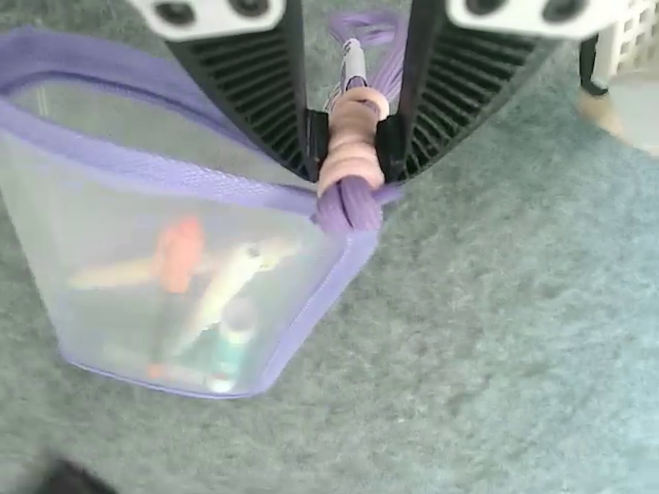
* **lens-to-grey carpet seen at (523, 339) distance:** 31 cm
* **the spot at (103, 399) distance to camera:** 31 cm
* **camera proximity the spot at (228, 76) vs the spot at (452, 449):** the spot at (228, 76)
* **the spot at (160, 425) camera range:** 32 cm
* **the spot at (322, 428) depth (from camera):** 32 cm
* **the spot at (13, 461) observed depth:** 32 cm
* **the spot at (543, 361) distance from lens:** 31 cm
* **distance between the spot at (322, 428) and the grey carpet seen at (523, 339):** 15 cm
